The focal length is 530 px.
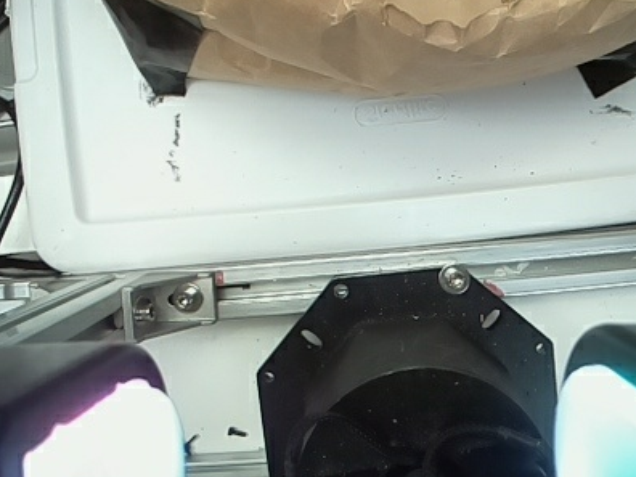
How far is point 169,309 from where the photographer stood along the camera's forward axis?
0.29 m

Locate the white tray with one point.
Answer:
[394,185]

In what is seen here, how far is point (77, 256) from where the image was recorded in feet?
0.95

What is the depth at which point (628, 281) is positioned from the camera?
27.4 centimetres

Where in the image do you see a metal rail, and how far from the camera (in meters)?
[540, 267], 0.276 meters

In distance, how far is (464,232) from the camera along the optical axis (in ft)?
0.90
